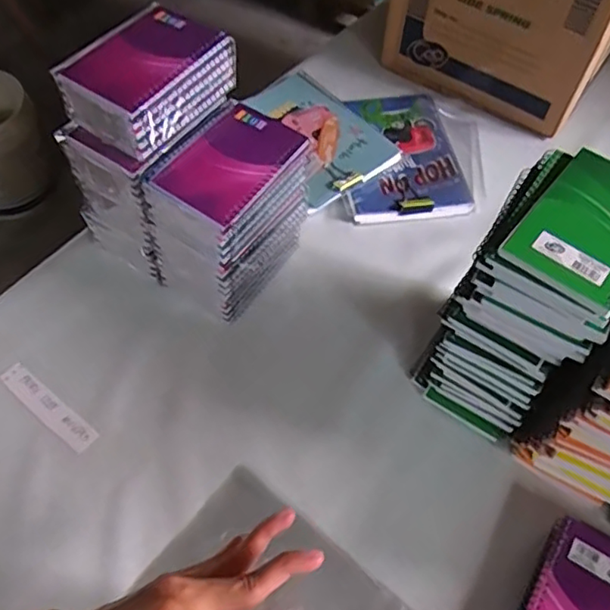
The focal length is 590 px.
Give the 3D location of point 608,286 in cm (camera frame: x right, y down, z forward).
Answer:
(19.9, -1.2, 38.5)

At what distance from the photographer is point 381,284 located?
0.663 metres

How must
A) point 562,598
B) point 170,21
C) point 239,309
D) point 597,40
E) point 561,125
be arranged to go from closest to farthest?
point 562,598, point 170,21, point 239,309, point 597,40, point 561,125

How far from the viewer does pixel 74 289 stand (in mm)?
652

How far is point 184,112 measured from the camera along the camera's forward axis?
53.5 cm

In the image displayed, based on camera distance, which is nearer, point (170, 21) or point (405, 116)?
point (170, 21)

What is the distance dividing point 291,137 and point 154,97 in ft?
0.416

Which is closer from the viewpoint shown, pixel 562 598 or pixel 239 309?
pixel 562 598

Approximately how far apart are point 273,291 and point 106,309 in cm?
18.5

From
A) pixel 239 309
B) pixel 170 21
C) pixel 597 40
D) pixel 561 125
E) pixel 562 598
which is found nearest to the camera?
pixel 562 598

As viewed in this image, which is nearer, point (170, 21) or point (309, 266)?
point (170, 21)

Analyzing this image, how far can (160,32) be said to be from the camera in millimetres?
533

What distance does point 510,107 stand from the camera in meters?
0.839

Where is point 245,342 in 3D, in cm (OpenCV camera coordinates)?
(-6.2, 3.9, 61.1)

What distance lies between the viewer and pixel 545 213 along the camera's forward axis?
41.8 cm

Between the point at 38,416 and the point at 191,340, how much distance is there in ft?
0.528

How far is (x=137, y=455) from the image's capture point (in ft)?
1.792

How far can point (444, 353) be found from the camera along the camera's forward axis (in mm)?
532

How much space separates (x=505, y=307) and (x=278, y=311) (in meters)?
0.273

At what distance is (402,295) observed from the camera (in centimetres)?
65.4

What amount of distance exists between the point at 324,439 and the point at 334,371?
69 millimetres

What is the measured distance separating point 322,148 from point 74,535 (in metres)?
0.533

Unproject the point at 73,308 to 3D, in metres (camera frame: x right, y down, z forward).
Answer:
(-0.254, 0.004, 0.643)
